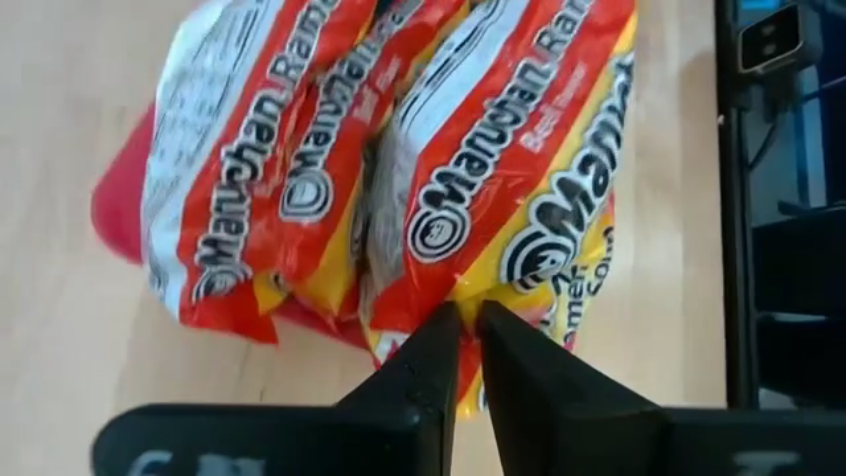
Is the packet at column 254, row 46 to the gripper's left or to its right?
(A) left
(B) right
(A)
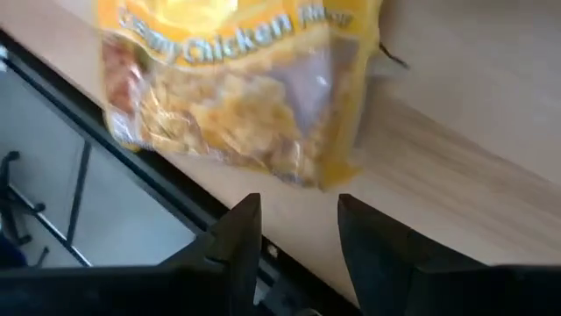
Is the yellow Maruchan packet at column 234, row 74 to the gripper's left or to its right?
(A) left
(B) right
(A)
